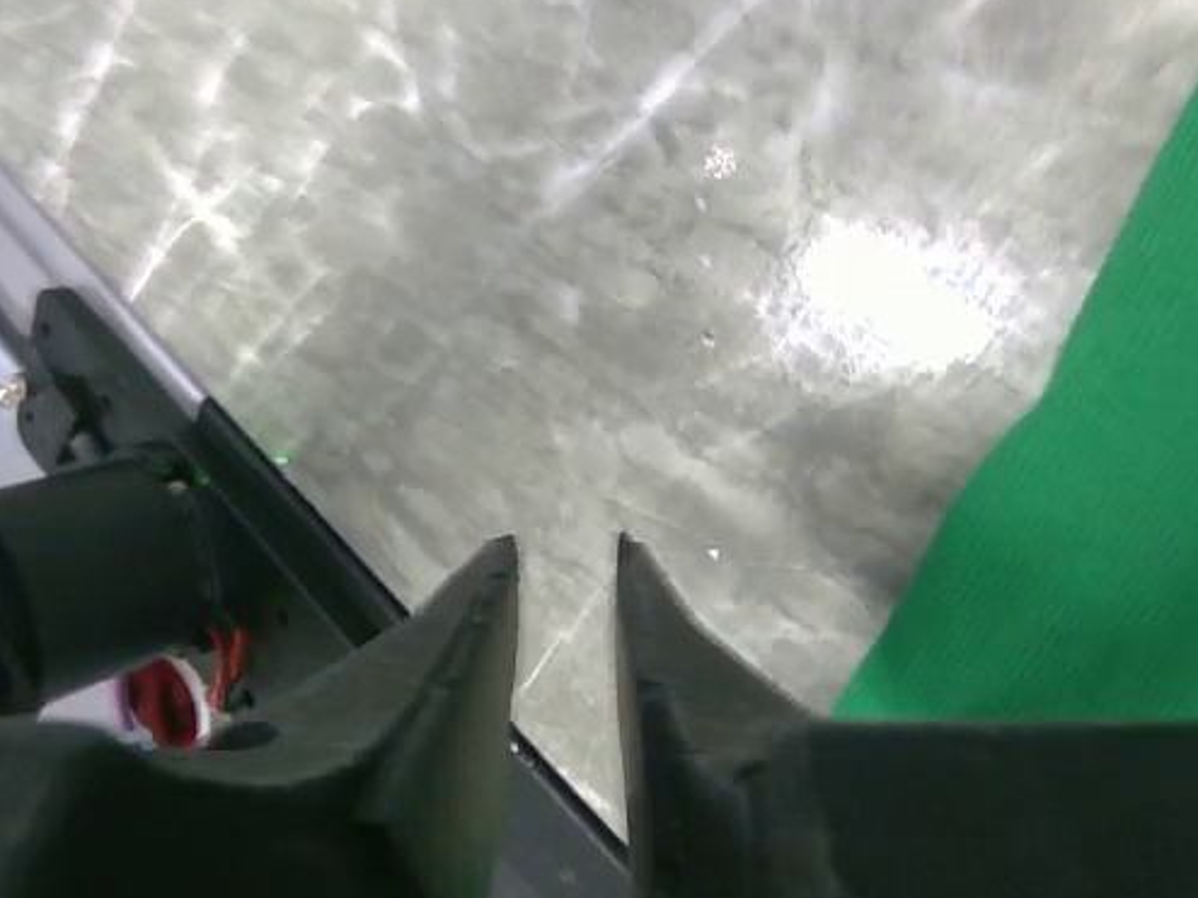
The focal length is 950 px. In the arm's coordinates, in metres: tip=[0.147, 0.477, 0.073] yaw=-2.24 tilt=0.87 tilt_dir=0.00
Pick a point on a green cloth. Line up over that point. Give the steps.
Green cloth: at (1141, 560)
Going straight down, the gripper lands at: (739, 486)
Offset right in the image ≈ 0.073 m
Offset up in the image ≈ 0.000 m
Image right, in the arm's axes = (cos(yaw), sin(yaw)) = (cos(-2.24), sin(-2.24)) = (-0.620, -0.784)
Image up, in the arm's axes = (-sin(yaw), cos(yaw)) = (0.784, -0.620)
Move = offset right × image right + offset up × image up = 0.073 × (-0.620, -0.784) + 0.000 × (0.784, -0.620) = (-0.045, -0.057) m
Goal = tip + move = (0.147, 0.477) + (-0.045, -0.057) = (0.102, 0.420) m
Length of the move = √((-0.045)² + (-0.057)²) = 0.073 m
Already lined up (within 0.02 m)? 0.073 ≥ 0.02, so no
